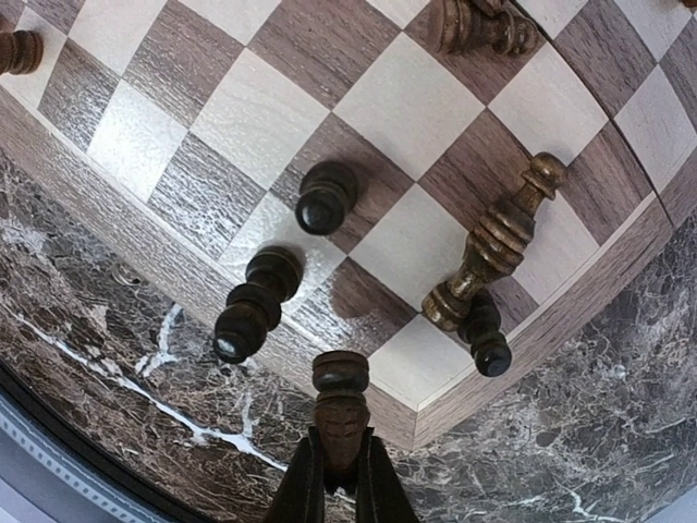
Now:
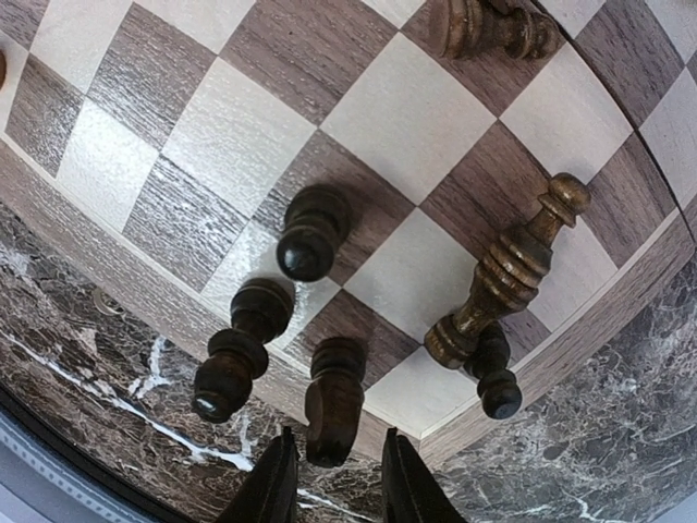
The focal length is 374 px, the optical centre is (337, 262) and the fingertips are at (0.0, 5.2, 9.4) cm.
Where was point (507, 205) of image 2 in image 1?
[495, 183]
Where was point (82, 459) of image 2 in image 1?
[82, 444]
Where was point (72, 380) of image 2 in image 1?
[79, 360]
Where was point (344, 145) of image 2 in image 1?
[353, 127]
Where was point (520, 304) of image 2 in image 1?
[507, 267]
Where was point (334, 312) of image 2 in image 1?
[340, 279]
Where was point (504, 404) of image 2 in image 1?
[495, 360]
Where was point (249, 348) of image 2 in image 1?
[266, 299]
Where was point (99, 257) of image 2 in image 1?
[122, 228]
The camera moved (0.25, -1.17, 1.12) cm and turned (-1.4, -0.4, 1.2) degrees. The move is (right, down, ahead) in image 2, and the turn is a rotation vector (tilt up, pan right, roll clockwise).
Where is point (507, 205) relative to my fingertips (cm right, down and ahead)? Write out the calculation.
Same point in image 1: (495, 183)
Lens distortion: too large to triangulate
Estimated depth ≈ 8.7 cm
Right of the camera ≈ 4.3 cm
Down from the camera ≈ -1.4 cm
Offset = (right, down, depth) - fingertips = (4.3, -1.4, 8.7) - (0.0, 5.2, 9.4) = (4.3, -6.6, -0.7) cm
If I closed now, would that point be between the fingertips? no
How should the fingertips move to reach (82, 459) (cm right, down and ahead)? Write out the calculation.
Same point in image 1: (82, 444)
Lens distortion: too large to triangulate
Estimated depth ≈ 21.3 cm
Right of the camera ≈ -19.7 cm
Down from the camera ≈ 15.1 cm
Offset = (right, down, depth) - fingertips = (-19.7, 15.1, 21.3) - (0.0, 5.2, 9.4) = (-19.7, 9.9, 11.9) cm
If I closed now, would that point be between the fingertips? no
